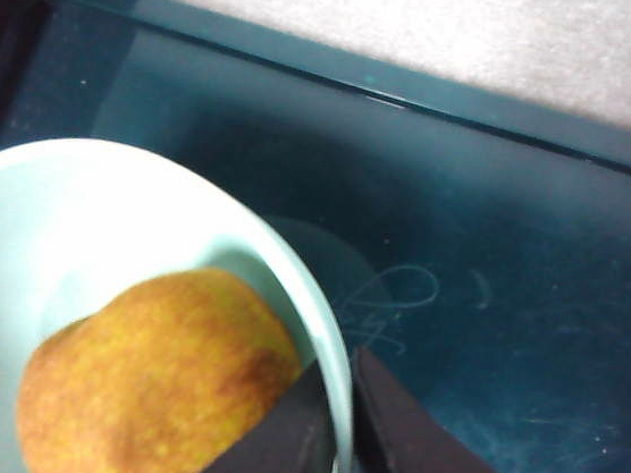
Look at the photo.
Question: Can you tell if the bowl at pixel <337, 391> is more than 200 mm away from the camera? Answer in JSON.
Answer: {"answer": false}

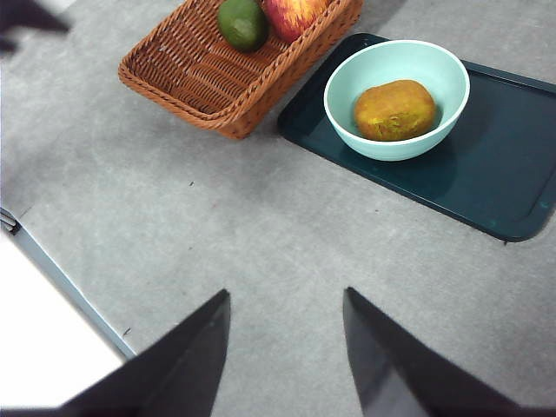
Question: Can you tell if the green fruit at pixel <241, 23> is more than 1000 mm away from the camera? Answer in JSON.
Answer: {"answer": false}

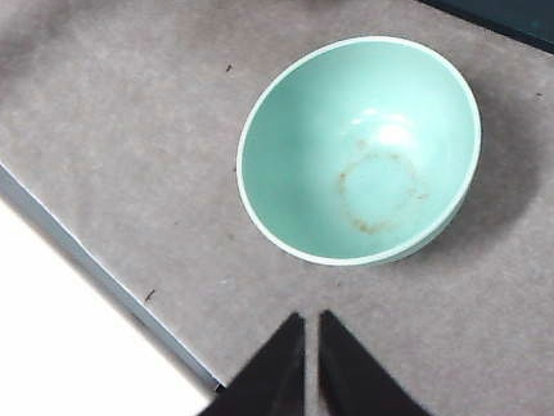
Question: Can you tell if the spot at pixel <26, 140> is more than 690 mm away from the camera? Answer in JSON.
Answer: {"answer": false}

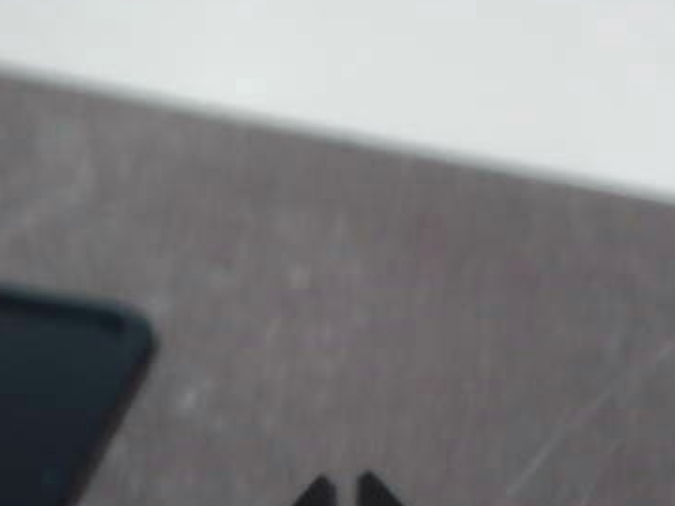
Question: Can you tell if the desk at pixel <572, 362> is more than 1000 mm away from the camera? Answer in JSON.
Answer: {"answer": false}

